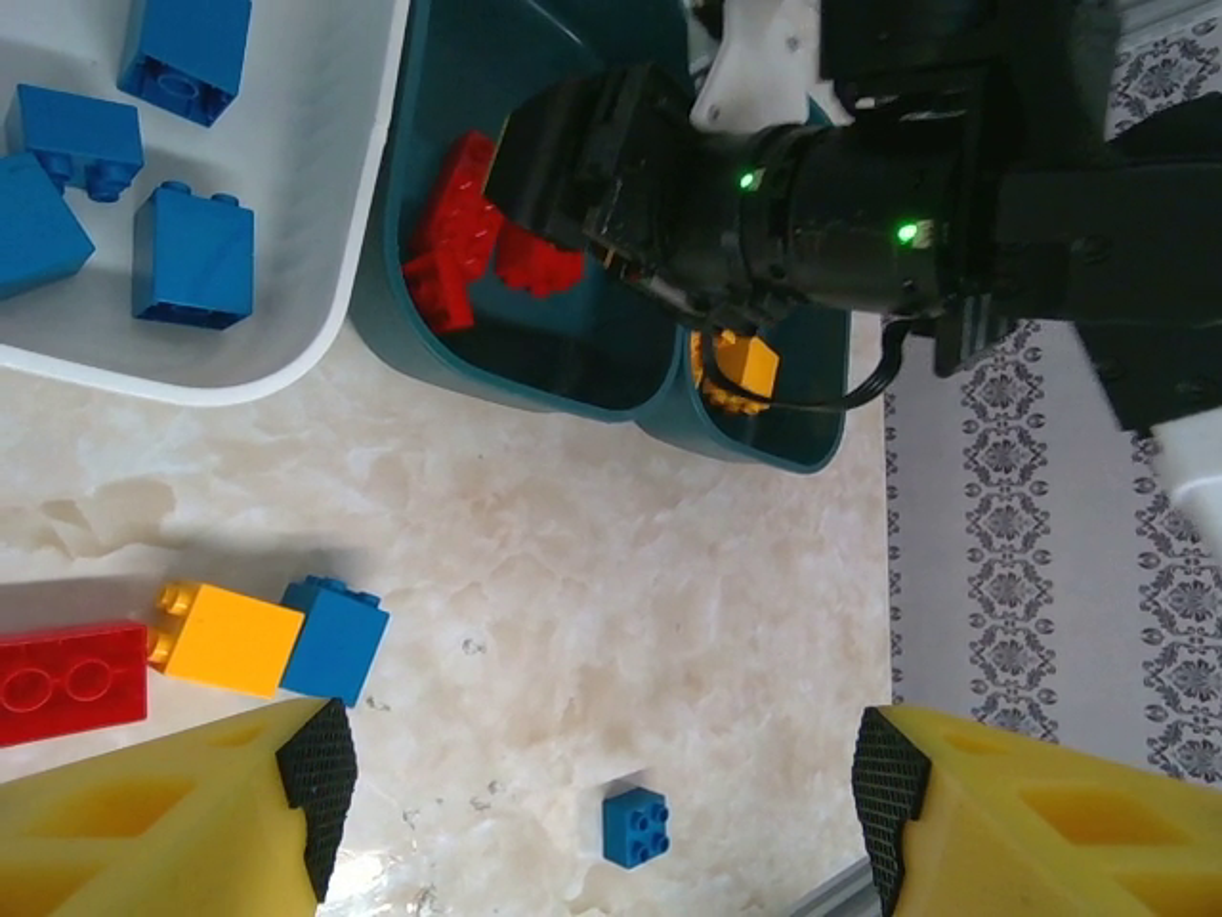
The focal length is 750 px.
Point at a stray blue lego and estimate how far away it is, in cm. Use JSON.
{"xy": [83, 138], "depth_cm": 23.3}
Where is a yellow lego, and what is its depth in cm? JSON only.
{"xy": [222, 639], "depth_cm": 25.6}
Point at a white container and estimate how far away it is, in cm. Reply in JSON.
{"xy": [294, 148], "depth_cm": 30.2}
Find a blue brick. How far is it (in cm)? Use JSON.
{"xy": [346, 621], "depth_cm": 28.7}
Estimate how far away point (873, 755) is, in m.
0.09
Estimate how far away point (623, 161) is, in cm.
24.9
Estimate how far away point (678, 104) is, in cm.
25.9
